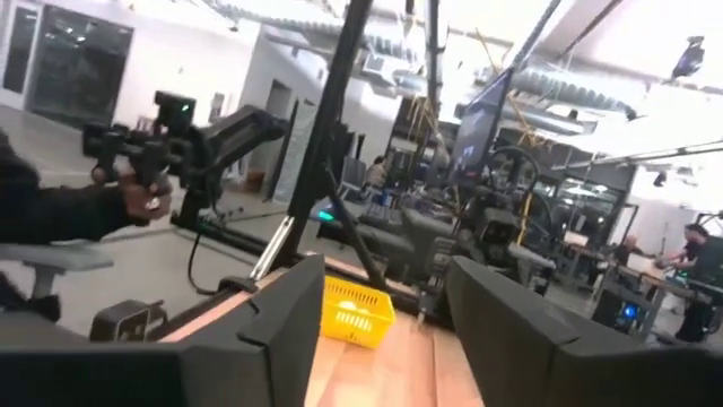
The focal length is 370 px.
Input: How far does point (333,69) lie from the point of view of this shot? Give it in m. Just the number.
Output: 0.749
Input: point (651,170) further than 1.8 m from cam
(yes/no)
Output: yes
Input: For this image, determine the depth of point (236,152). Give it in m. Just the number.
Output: 0.881
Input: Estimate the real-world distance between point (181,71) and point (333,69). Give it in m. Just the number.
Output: 4.474
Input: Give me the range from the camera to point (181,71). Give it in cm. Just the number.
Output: 444.2
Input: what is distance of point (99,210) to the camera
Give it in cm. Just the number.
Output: 72.0
